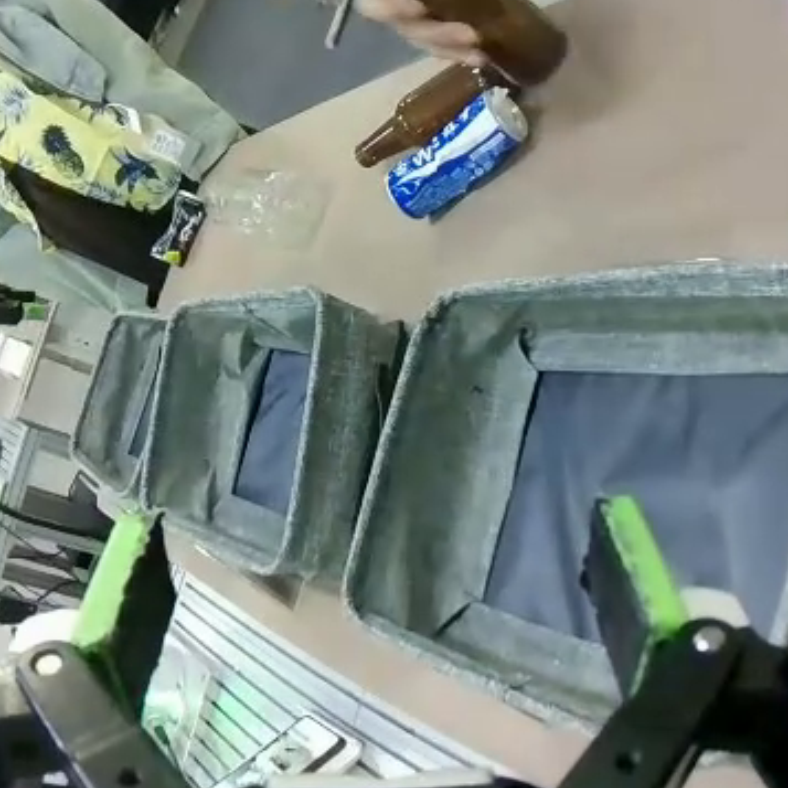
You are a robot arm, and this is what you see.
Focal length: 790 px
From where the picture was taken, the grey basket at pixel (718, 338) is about 41.3 cm away.
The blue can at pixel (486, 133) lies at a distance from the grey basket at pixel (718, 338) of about 27.0 cm.
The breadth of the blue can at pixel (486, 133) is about 4.9 cm.
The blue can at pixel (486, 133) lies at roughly 61.2 cm from the camera.
